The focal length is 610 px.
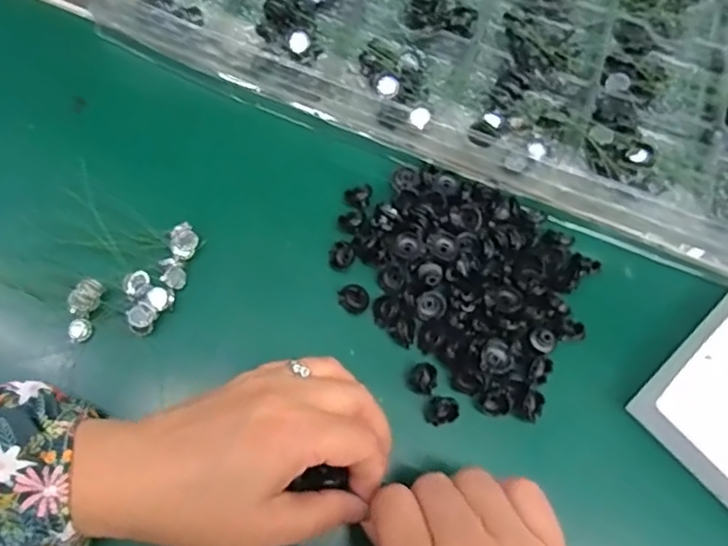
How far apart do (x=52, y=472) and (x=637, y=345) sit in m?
0.300

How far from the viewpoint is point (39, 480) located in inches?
8.76

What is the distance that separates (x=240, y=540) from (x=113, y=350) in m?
0.124

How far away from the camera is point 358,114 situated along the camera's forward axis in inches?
14.62

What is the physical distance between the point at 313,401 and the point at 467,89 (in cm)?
21.1

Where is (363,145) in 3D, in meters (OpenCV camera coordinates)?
(-0.002, -0.076, 0.363)

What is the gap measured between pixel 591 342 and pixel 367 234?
0.133 m

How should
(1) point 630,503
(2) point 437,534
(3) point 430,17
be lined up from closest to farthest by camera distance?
(2) point 437,534 < (1) point 630,503 < (3) point 430,17

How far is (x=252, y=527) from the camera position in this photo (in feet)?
0.801

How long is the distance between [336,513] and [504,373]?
0.117 m

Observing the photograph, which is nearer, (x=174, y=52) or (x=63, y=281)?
(x=63, y=281)

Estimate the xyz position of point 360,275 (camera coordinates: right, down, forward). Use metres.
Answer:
(-0.003, 0.001, 0.338)

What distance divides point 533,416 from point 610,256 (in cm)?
10.5

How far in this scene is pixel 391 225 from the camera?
0.340m

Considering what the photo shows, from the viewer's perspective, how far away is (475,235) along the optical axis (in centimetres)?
34.7

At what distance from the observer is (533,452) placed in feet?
1.089

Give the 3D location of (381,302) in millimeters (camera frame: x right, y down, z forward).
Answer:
(7, 16, 336)

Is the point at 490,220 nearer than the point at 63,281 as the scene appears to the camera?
No

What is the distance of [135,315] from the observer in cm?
30.1

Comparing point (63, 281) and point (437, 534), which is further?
point (63, 281)

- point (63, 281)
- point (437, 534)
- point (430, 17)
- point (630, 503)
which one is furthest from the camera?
point (430, 17)

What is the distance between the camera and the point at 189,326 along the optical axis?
324 millimetres

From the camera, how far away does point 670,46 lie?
40.8 cm
